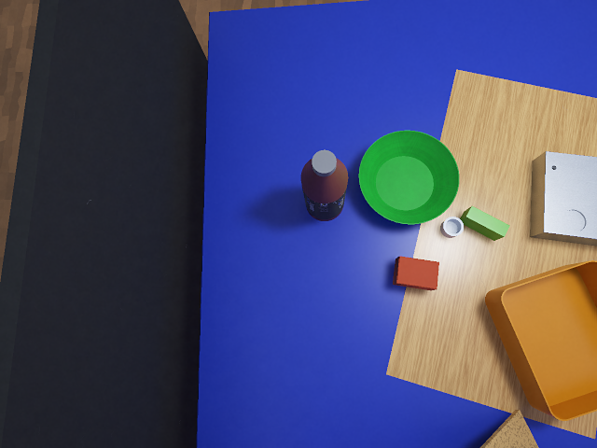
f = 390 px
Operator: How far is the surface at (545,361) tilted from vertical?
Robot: ~90 degrees
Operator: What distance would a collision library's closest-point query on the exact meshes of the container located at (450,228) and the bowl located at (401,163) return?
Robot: ~0.9 inches
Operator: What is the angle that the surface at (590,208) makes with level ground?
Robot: ~0 degrees
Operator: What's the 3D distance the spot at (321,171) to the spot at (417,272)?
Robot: ~9.2 inches
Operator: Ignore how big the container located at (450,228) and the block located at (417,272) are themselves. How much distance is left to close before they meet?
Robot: ~2.0 inches
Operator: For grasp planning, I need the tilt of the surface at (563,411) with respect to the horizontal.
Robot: ~90 degrees
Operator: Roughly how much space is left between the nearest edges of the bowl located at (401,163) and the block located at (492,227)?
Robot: ~1.1 inches
